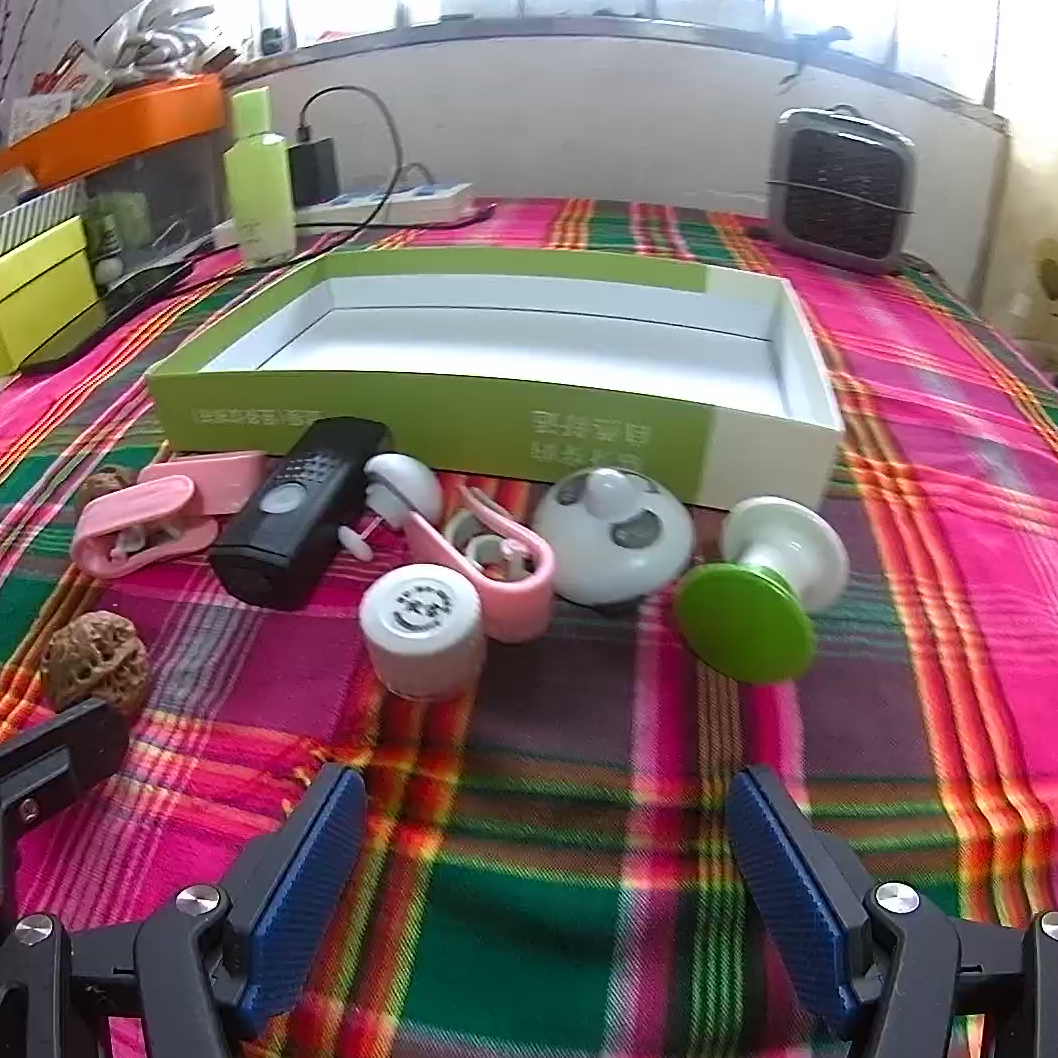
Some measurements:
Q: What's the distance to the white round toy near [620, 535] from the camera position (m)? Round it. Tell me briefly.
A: Roughly 0.15 m from the viewpoint.
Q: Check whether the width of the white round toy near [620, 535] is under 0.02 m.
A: no
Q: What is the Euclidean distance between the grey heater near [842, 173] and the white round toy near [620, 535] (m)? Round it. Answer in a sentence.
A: The distance is about 0.43 m.
